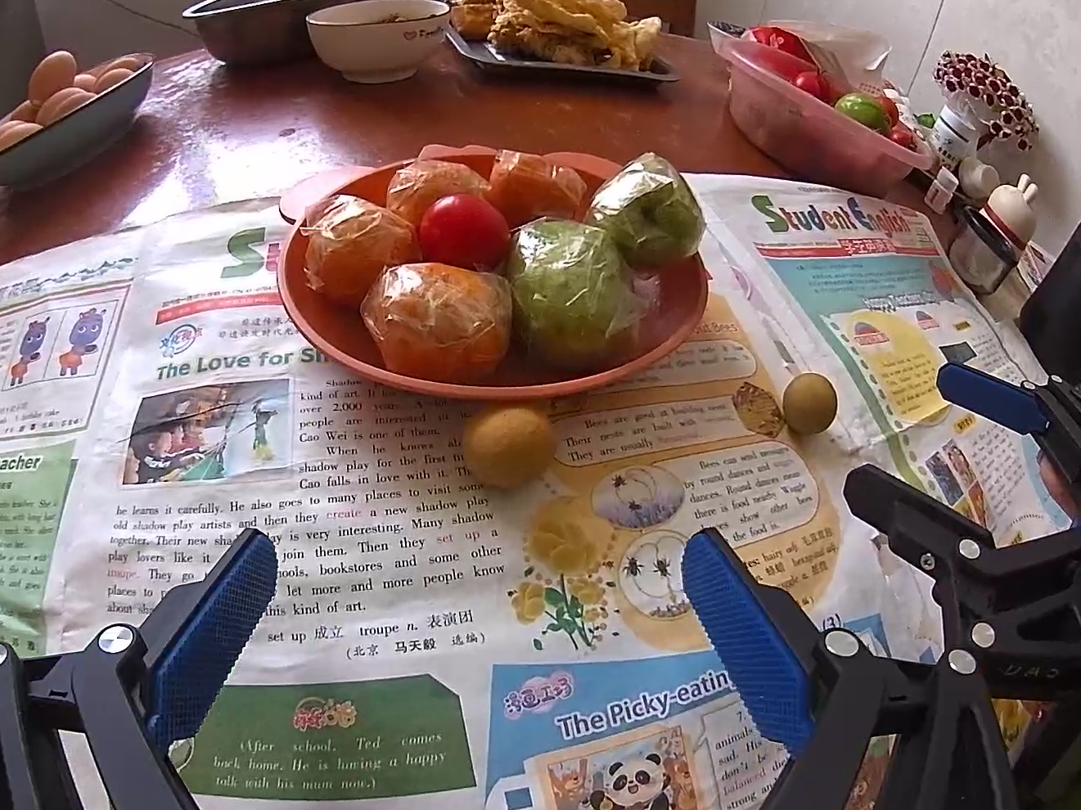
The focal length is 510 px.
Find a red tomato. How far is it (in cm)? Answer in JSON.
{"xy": [463, 231], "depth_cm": 16.0}
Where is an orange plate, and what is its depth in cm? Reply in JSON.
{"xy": [328, 322], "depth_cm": 15.8}
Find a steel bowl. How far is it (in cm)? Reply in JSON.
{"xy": [266, 23], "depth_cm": 31.9}
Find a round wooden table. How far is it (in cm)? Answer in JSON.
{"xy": [394, 122], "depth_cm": 29.1}
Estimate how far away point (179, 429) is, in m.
0.149
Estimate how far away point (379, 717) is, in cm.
10.8
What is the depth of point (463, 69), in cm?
36.6
